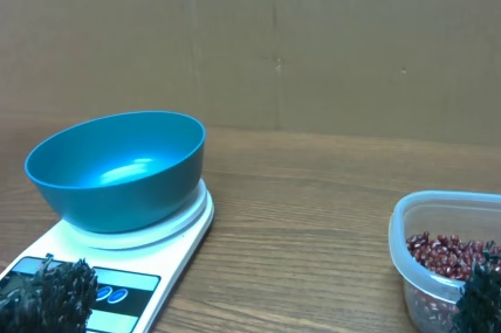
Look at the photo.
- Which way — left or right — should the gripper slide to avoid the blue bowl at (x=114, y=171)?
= right
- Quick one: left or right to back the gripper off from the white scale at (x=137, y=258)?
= right
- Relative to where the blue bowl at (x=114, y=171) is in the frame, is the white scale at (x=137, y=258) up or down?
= down
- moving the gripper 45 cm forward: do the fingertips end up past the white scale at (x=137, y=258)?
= yes
